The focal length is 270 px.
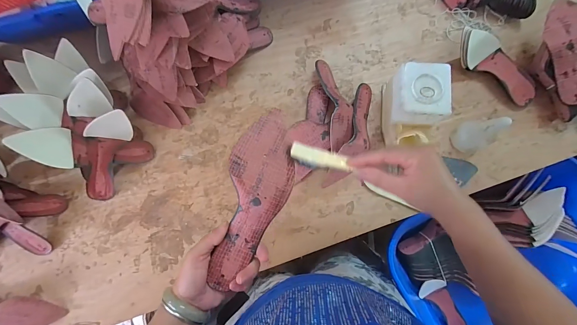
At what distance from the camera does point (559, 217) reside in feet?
2.468

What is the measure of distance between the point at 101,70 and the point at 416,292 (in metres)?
1.056

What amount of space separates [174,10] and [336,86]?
384 millimetres

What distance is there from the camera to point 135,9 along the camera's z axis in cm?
46.1

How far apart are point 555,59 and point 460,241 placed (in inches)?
22.96

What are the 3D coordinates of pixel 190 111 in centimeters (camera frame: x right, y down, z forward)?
(-25.1, -13.1, 70.3)

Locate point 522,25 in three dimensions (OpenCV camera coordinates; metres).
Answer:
(0.599, -0.351, 0.703)

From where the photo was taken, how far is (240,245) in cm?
36.0

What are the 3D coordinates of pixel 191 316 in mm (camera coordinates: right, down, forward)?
(-125, 199, 354)

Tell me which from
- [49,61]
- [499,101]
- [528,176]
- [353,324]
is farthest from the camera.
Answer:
[528,176]

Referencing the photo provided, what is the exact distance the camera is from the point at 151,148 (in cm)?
68.3

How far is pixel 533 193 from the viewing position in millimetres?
758

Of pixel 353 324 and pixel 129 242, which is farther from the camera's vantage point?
pixel 129 242

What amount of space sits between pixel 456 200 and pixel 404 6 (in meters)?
0.636

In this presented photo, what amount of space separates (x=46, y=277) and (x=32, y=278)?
0.035 meters

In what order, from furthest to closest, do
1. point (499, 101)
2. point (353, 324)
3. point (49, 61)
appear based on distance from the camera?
point (499, 101) > point (49, 61) > point (353, 324)

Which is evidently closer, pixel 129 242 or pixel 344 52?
pixel 129 242

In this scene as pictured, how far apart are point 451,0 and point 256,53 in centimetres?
52.0

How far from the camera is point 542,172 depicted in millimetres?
755

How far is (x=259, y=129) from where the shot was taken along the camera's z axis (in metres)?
0.365

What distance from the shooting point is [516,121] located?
26.77 inches

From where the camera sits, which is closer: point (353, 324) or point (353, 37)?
point (353, 324)

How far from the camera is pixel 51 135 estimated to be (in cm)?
57.6
